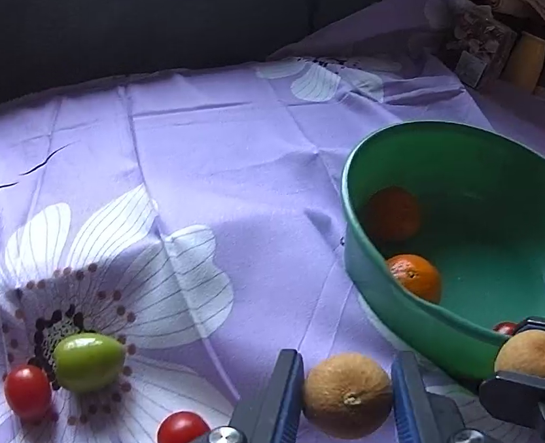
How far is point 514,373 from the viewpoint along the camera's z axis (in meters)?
0.099

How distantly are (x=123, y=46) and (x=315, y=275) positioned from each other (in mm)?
438

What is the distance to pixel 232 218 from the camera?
0.871ft

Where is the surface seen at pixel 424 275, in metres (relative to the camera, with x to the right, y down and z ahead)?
(0.091, 0.032, 0.227)

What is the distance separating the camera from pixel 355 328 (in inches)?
8.15

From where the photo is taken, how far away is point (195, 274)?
237 mm

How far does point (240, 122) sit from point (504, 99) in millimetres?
433

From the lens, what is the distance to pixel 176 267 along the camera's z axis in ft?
0.783

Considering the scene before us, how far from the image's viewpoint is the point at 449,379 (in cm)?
18.7

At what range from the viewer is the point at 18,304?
0.709ft

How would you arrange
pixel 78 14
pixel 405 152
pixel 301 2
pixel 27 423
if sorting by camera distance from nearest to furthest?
pixel 27 423 → pixel 405 152 → pixel 78 14 → pixel 301 2

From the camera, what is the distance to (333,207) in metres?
0.310

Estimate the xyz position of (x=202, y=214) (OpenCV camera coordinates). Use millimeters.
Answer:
(-48, -5, 270)

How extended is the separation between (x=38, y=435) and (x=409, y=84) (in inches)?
20.25

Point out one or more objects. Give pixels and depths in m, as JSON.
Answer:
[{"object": "brown fruit", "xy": [348, 396], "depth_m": 0.097}]

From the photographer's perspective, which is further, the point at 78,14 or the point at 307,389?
the point at 78,14

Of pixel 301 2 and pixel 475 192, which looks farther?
pixel 301 2

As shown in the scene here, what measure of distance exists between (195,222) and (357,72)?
337 millimetres
